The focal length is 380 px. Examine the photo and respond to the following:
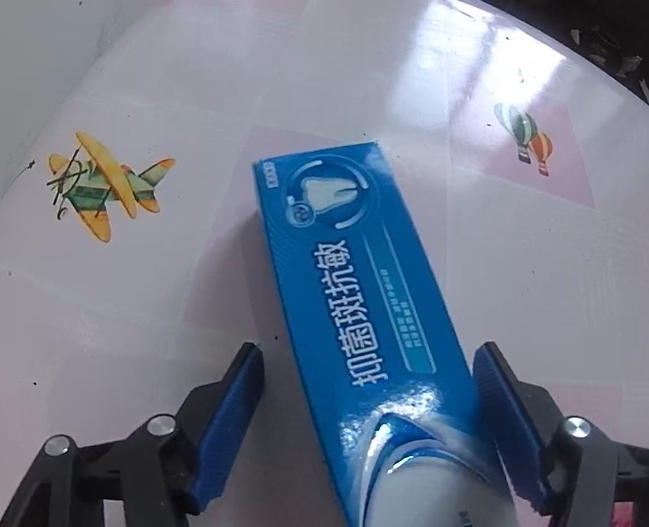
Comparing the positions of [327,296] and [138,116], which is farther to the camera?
[138,116]

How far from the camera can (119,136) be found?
0.535 feet

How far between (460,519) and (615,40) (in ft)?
4.28

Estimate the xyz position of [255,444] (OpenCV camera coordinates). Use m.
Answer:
(-0.024, 0.060, 0.117)

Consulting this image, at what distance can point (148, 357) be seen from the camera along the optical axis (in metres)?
0.12

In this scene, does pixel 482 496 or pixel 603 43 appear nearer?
pixel 482 496

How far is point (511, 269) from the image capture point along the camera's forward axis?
15.8 centimetres

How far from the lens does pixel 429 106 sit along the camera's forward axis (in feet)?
0.64

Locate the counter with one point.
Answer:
(581, 274)

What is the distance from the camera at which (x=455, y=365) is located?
99 millimetres

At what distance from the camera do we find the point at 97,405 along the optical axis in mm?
114

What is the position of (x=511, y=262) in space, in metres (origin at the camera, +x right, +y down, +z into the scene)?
(0.084, 0.000, 0.159)

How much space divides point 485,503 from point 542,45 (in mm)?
351

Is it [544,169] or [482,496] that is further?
[544,169]

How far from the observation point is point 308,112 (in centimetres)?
18.2

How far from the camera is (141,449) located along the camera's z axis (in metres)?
0.07

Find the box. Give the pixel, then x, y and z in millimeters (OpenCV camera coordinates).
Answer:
(351,274), at (8, 3, 109)

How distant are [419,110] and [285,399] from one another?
0.16 meters

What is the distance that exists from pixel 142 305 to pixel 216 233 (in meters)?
0.04
